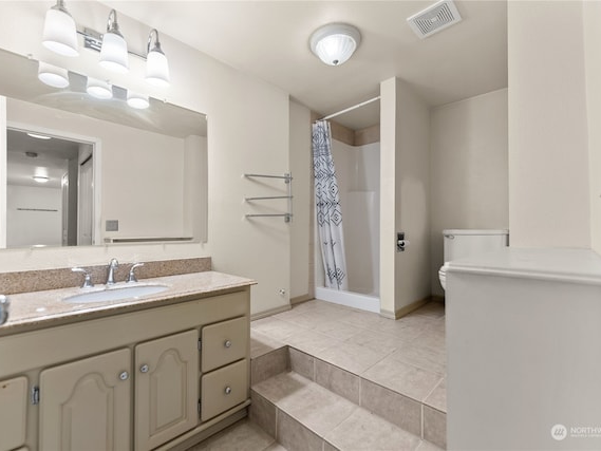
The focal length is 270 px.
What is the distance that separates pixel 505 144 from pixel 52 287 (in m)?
3.65

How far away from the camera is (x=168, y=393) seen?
1227mm

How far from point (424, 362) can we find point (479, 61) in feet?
7.44

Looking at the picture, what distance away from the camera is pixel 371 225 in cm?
332

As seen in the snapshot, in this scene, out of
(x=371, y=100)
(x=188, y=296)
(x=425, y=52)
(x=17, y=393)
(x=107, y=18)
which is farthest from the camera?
(x=371, y=100)

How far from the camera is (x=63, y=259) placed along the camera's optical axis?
1.37m

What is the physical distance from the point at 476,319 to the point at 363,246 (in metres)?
2.75

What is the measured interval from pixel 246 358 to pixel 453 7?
7.74ft

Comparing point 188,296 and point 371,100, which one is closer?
point 188,296

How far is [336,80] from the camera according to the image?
7.89 feet

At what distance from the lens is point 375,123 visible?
3298 millimetres

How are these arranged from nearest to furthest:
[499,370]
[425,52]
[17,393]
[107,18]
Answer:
[499,370] < [17,393] < [107,18] < [425,52]

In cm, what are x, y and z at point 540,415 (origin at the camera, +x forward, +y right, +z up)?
(57, 49, -39)

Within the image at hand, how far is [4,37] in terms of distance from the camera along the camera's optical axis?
1.22 meters

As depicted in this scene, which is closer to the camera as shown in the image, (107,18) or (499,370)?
(499,370)

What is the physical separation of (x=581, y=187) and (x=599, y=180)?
0.72 feet

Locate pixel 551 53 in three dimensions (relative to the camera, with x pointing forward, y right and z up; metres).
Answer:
(1.12, 1.01, 0.69)

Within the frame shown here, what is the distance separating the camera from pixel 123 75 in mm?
1588

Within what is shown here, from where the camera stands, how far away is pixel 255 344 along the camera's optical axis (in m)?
1.84

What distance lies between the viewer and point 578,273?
0.56 metres

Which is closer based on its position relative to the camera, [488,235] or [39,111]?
[39,111]

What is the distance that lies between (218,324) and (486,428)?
3.84 feet

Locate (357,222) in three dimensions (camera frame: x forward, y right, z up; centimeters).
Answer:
(339, 71, 4)
